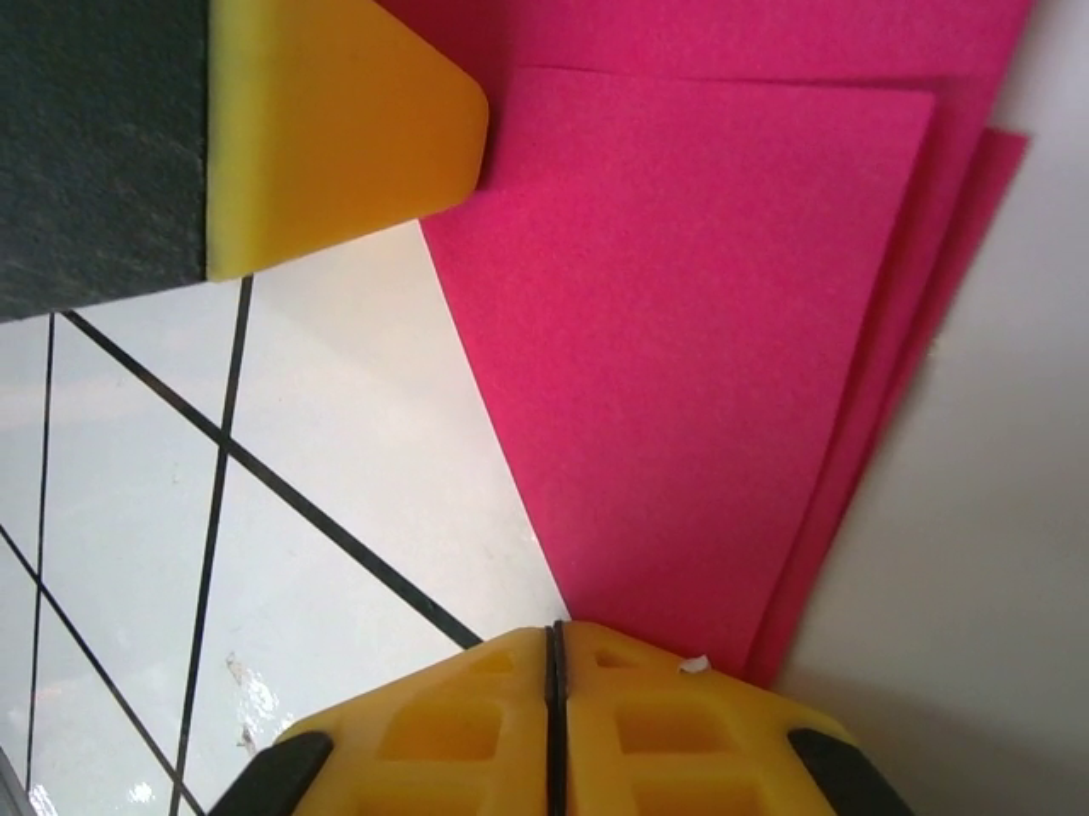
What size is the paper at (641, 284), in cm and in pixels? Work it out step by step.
Real size ≈ 6.5 cm
Opposite edges: (552, 569), (705, 82)
Size in pixels = √((705 − 552)² + (569 − 82)²) = 510 px
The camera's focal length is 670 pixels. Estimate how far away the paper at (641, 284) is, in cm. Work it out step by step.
Depth = focal length × real size ÷ size in pixels = 670 × 6.5 ÷ 510 = 8.5 cm
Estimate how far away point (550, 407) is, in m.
0.093
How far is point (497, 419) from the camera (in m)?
0.099
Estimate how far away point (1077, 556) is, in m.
0.060
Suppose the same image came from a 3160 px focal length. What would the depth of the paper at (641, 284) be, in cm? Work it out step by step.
Depth = focal length × real size ÷ size in pixels = 3160 × 6.5 ÷ 510 = 40.3 cm
